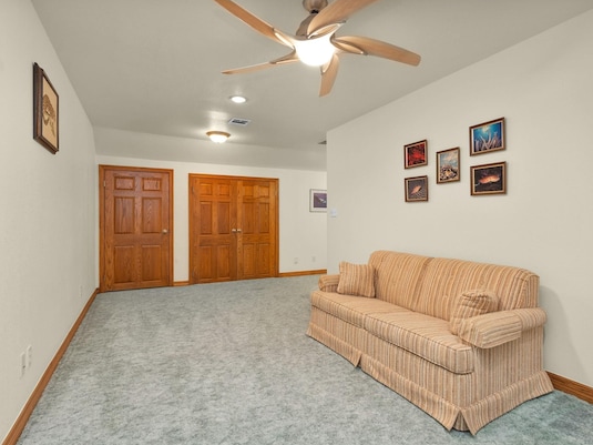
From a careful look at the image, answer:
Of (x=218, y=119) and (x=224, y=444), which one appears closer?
(x=224, y=444)

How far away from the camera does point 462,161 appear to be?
2936mm

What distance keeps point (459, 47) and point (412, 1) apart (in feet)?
2.43

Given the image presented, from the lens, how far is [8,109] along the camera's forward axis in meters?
1.84

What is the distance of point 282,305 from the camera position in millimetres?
4723

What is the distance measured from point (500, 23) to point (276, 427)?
2814 millimetres

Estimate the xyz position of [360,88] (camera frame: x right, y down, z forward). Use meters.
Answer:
(0.62, -1.27, 3.36)

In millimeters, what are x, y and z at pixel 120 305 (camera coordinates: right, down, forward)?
(-2339, 1111, 4870)

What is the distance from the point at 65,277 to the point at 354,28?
10.4 ft

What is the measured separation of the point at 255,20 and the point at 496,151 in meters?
1.98

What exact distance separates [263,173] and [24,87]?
16.4 ft

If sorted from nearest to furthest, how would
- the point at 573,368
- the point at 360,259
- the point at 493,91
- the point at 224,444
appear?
1. the point at 224,444
2. the point at 573,368
3. the point at 493,91
4. the point at 360,259

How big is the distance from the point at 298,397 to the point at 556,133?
95.4 inches

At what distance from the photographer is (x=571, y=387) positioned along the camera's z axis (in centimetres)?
216

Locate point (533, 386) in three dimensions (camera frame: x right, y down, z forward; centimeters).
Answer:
(152, 105, 216)

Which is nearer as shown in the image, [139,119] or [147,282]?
[139,119]

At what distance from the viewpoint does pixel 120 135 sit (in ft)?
17.0

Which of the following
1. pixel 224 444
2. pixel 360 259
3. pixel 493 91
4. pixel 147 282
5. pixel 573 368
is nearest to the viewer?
pixel 224 444

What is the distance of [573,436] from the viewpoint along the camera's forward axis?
1.75 metres

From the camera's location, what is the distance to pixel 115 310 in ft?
15.2

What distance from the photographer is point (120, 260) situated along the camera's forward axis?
5.94 metres

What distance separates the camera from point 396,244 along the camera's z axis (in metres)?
3.65
